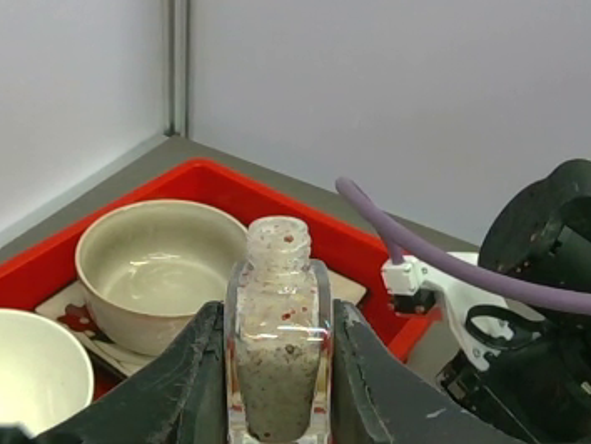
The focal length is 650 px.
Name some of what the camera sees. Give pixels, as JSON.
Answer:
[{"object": "small clear bottle", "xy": [277, 351]}]

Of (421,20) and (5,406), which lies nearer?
(5,406)

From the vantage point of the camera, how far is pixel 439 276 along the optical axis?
38.6 centimetres

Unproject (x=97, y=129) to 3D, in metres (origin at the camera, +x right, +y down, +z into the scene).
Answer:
(-0.237, -0.111, 0.776)

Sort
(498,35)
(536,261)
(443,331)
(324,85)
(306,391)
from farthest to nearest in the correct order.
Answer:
(324,85)
(498,35)
(443,331)
(536,261)
(306,391)

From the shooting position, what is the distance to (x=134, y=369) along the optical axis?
19.15 inches

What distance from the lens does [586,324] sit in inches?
12.70

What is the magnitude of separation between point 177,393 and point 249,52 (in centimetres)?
74.5

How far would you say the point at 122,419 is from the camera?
82 mm

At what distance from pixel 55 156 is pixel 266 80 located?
0.266 meters

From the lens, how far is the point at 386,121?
0.756 metres

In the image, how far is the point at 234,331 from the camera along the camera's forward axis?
0.117 metres

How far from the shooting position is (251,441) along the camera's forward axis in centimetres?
12.5

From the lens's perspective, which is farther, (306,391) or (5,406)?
(5,406)

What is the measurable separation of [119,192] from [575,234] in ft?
1.923

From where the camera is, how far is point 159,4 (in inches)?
31.43

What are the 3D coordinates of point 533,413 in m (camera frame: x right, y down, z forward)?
(0.130, 0.105, 0.357)

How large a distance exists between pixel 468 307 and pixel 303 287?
0.280 m
